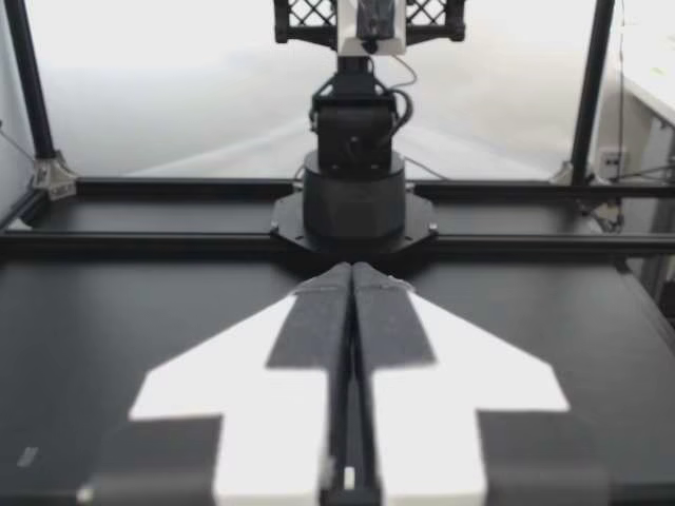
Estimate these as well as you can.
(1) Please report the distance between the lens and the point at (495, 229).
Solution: approx. 83.3 cm
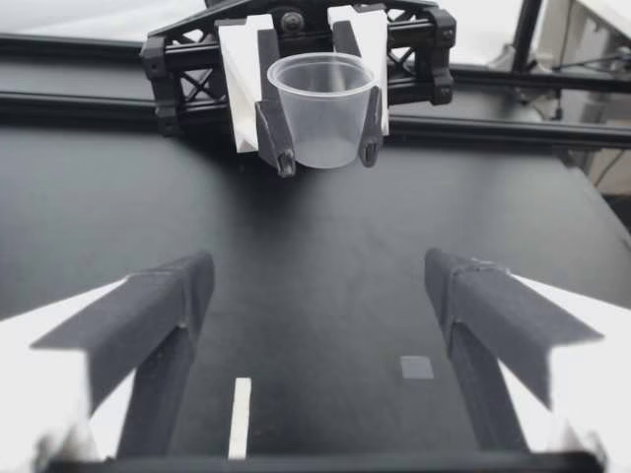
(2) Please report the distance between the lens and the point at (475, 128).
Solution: approx. 64.1 cm
